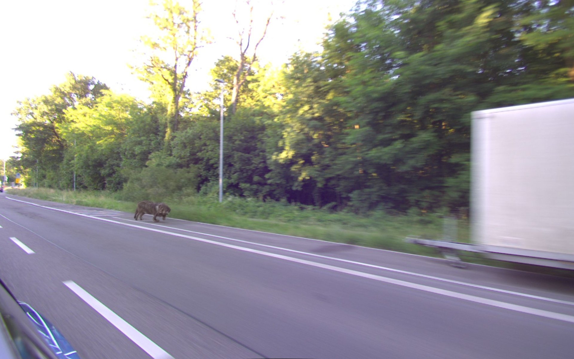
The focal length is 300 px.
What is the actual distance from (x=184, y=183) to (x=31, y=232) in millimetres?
5492

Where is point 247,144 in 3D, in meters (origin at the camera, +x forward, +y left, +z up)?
(22.35, 2.66, 2.47)

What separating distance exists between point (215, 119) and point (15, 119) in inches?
1889

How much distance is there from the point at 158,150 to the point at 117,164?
780 centimetres

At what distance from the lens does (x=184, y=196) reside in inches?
530

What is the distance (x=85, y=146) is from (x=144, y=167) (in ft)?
74.2

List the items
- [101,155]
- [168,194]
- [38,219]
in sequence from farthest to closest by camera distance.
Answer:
[101,155] → [38,219] → [168,194]

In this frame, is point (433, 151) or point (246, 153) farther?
point (246, 153)

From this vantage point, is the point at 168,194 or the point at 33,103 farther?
the point at 33,103

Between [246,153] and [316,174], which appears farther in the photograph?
[246,153]

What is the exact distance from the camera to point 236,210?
17696 mm

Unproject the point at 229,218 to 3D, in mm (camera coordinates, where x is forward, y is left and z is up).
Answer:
(13040, 2310, -1707)

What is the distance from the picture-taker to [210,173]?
81.6 ft

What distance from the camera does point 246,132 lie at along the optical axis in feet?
70.9

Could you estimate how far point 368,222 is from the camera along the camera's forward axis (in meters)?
12.8

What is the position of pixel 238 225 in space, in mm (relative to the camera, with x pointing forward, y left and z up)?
(12095, 1787, -1842)

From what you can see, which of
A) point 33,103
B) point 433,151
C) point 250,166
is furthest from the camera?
point 33,103

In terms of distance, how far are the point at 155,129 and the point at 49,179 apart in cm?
4322

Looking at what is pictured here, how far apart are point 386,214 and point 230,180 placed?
13174mm

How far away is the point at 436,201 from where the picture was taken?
12730 mm

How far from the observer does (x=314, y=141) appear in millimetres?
16378

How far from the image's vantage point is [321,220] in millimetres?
13760

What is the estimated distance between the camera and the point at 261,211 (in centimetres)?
1647
